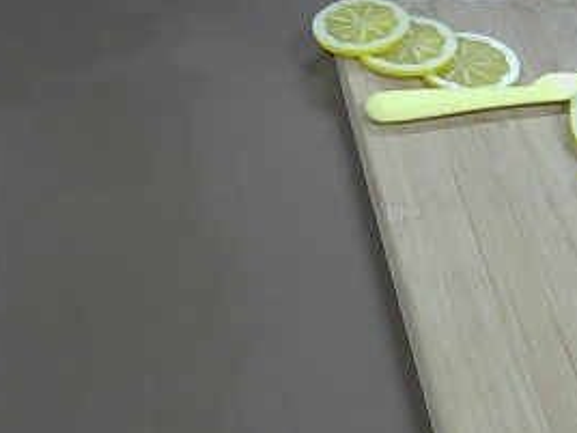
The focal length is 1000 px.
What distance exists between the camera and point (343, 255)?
49.5 cm

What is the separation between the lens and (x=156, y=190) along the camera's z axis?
0.53 meters

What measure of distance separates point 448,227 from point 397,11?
16.9 centimetres

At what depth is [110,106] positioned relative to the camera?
57.4 cm

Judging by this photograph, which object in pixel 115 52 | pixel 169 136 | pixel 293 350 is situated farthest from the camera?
pixel 115 52

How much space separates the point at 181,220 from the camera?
1.676 ft

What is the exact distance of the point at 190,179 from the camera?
531mm

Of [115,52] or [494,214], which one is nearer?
[494,214]

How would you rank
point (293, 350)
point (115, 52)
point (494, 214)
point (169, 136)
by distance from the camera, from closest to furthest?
point (293, 350) → point (494, 214) → point (169, 136) → point (115, 52)

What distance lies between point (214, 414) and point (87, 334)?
0.07 metres

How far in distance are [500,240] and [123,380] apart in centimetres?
19.0

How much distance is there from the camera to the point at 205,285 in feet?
1.58

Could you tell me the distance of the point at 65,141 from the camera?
0.55 metres

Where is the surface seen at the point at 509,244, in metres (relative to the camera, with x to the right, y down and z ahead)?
(0.106, 0.013, 0.477)

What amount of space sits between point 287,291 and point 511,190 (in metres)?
0.13

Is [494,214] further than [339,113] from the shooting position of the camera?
No

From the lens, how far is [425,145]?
1.726 feet

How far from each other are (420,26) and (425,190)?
5.14 inches

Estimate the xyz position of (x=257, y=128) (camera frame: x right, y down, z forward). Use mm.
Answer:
(-18, -50, 561)

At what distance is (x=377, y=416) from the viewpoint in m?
0.43

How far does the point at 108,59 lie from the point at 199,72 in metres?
0.06

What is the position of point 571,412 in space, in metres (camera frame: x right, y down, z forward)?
(0.118, 0.081, 0.412)
